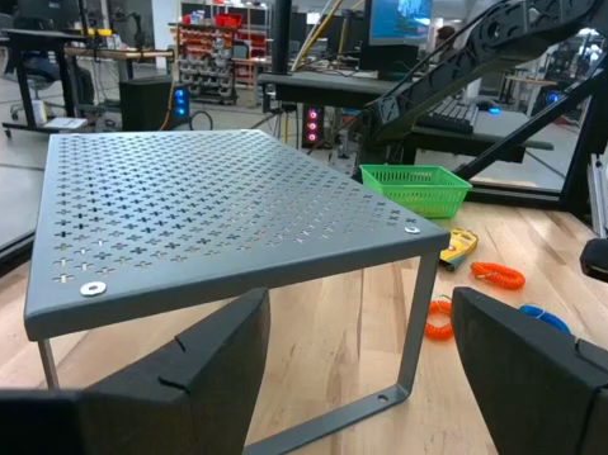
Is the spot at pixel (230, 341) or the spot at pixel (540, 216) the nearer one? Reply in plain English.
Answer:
Looking at the spot at pixel (230, 341) and the spot at pixel (540, 216), what sits nearer the lens is the spot at pixel (230, 341).
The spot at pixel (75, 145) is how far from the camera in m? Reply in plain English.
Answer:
In this image, the depth of the spot at pixel (75, 145) is roughly 0.347 m.
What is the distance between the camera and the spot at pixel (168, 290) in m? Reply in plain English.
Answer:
The range from the camera to the spot at pixel (168, 290) is 0.169 m.
